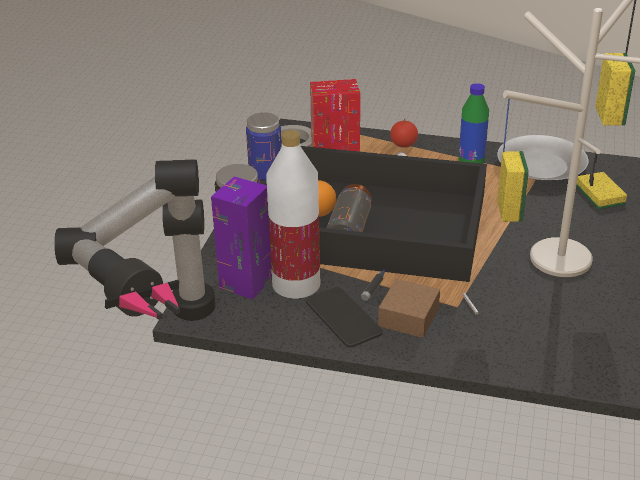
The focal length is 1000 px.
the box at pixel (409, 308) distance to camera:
1.70 m.
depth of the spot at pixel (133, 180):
3.61 m.
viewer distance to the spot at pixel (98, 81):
4.28 m.
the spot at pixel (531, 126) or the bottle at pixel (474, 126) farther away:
The spot at pixel (531, 126).
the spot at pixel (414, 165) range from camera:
2.05 m.
